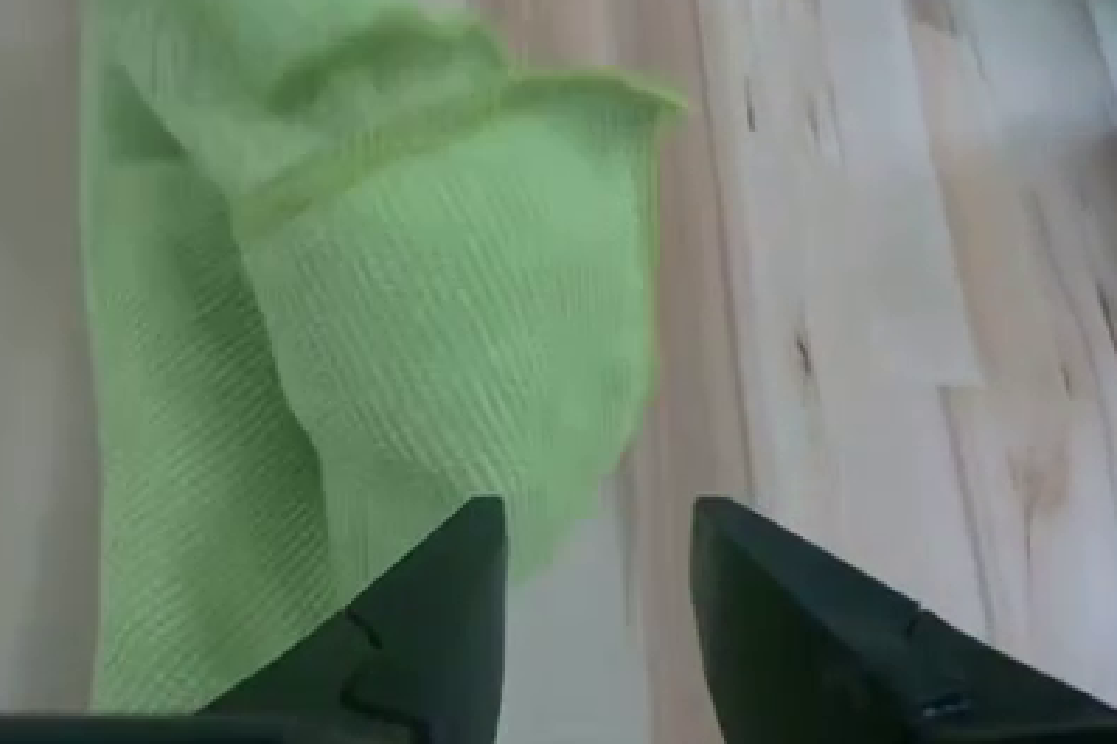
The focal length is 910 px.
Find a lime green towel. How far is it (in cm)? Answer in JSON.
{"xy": [369, 195], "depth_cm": 11.8}
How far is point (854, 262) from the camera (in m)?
0.275
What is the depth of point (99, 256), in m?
0.151
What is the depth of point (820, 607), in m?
0.077
